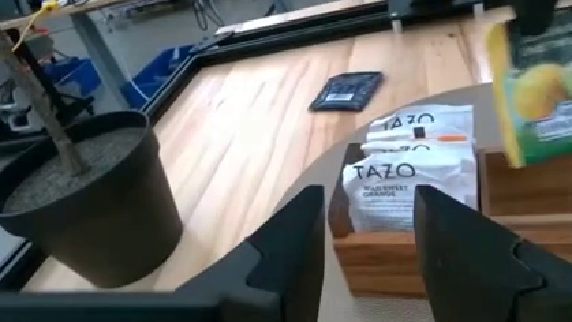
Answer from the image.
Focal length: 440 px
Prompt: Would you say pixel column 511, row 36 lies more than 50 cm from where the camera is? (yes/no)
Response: no

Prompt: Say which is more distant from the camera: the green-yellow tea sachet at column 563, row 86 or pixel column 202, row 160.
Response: pixel column 202, row 160

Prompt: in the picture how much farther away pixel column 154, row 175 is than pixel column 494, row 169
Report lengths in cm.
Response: 7.7 cm

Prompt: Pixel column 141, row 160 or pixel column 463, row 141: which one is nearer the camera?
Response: pixel column 463, row 141

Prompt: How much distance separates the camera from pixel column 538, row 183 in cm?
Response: 25.8 cm

